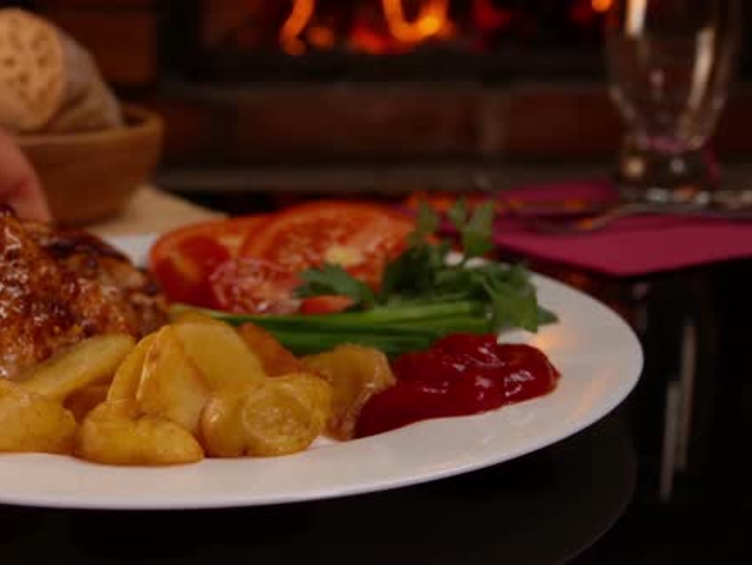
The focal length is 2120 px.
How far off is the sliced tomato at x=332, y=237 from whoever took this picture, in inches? 32.3 in.
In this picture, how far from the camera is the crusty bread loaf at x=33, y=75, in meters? 0.928 m.
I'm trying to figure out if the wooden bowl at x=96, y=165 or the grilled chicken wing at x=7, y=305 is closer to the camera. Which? The grilled chicken wing.
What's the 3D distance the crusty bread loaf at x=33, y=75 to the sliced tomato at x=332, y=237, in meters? 0.181 m.
